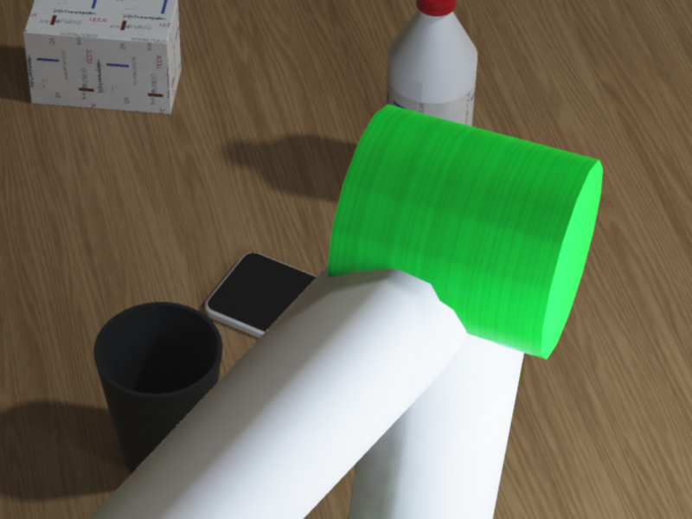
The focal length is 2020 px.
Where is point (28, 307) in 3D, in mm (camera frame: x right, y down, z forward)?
(-243, 37, 1547)

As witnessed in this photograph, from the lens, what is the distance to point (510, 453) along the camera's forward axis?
1455 millimetres

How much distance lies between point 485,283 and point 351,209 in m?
0.076

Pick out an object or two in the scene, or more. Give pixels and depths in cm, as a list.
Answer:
- cup (155, 365): 143.5 cm

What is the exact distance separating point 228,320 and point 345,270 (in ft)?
1.734

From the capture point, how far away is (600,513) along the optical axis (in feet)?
4.655

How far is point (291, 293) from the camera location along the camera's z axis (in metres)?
1.552

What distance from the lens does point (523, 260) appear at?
980 mm

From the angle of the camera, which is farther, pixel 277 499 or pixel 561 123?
pixel 561 123

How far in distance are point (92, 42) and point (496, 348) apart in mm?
722

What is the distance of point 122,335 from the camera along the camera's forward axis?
4.605 ft

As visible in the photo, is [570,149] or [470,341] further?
[570,149]

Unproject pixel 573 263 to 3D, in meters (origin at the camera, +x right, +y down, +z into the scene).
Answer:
(0.117, 0.002, 1.034)

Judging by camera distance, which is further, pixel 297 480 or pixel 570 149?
pixel 570 149

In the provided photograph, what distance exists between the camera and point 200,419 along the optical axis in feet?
3.360

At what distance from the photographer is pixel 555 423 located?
1.476 meters

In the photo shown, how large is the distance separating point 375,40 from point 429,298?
81.1cm

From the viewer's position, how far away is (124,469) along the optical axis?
1438mm
